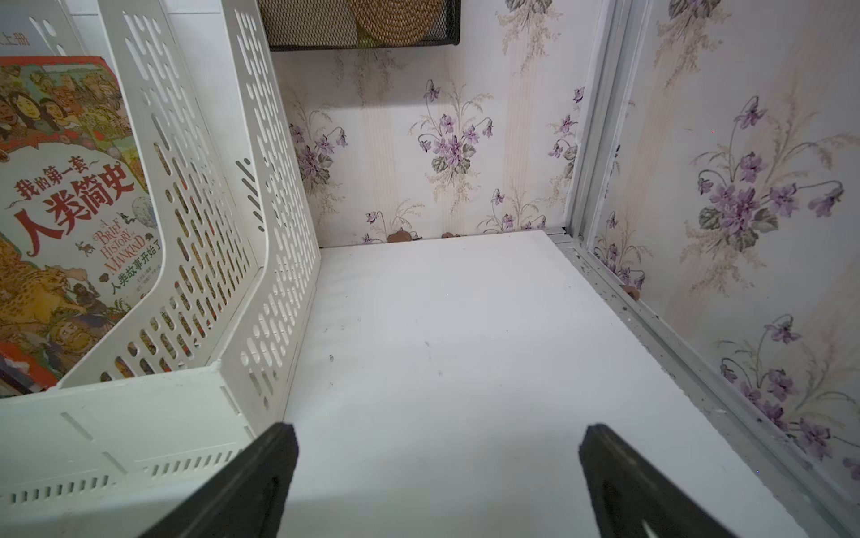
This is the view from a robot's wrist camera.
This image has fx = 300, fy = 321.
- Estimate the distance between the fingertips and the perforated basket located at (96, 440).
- The perforated basket located at (96, 440) is 22.4 cm away.
